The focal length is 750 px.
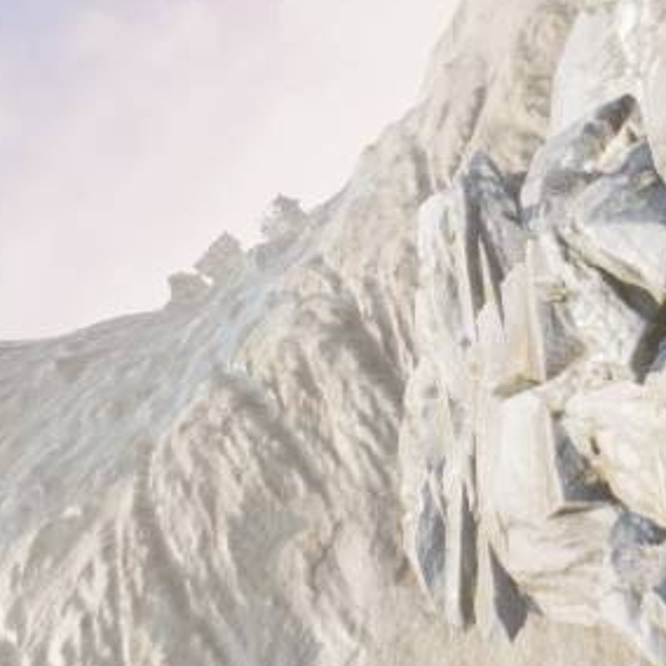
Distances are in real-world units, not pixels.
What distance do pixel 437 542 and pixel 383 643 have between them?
14.1ft

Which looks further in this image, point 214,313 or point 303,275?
point 214,313

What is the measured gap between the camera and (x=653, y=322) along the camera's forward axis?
19887mm

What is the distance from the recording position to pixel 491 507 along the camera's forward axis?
26162 millimetres

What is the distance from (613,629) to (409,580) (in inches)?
392

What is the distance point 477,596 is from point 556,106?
20.9m

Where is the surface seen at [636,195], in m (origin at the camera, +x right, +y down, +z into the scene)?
(8.58, -3.87, 20.80)

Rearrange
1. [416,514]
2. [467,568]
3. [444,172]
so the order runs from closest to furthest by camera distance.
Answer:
[467,568] → [416,514] → [444,172]

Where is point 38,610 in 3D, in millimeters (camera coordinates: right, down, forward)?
(-17949, 17017, 46897)

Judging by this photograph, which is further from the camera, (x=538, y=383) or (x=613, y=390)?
(x=538, y=383)

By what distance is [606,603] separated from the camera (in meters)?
20.9

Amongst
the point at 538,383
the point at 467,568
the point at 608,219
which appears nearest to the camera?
the point at 608,219

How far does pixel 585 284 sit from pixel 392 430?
15988 mm

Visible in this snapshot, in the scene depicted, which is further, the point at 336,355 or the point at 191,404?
the point at 191,404

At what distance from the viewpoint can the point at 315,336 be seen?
149 feet

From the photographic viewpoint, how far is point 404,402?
35818mm

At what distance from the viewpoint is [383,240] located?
4700 centimetres

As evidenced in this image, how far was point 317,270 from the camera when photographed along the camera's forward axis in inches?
2178

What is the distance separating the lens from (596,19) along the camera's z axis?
3083cm

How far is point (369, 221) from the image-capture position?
2058 inches

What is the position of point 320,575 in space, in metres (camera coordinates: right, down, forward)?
(-0.52, 10.80, 33.59)

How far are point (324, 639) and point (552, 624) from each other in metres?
11.2

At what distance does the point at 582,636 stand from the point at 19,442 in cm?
7056
